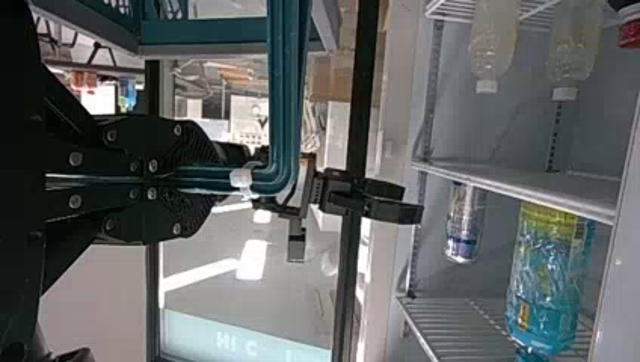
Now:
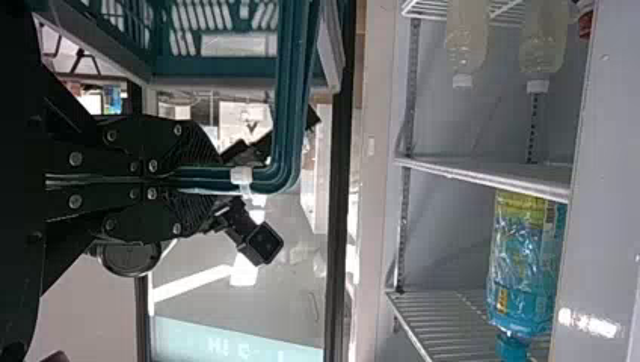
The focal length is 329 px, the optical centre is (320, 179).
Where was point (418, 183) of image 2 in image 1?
[435, 188]
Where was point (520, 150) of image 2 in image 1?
[540, 157]
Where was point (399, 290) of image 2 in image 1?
[411, 295]
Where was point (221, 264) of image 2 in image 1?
[227, 258]
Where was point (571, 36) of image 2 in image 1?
[604, 43]
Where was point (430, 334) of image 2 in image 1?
[443, 342]
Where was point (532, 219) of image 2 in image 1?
[559, 234]
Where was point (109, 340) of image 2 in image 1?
[117, 327]
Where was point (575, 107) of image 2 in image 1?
[603, 116]
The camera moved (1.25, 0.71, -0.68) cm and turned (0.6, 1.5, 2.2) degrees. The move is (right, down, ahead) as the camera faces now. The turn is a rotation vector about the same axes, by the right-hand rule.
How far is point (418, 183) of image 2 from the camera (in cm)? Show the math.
Same point in image 1: (435, 188)
Lens distortion: small
With the camera's turn undone = (435, 188) rotated by (-0.6, -1.5, -2.2) degrees = (426, 187)
Shift in x = 426 - 418 = 8 px, too small to triangulate
Depth ≈ 68.0 cm
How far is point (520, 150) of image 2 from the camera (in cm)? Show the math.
Same point in image 1: (540, 157)
Lens distortion: small
With the camera's turn undone = (540, 157) rotated by (-0.6, -1.5, -2.2) degrees = (527, 153)
Shift in x = 527 - 520 = 7 px, too small to triangulate
Depth ≈ 69.6 cm
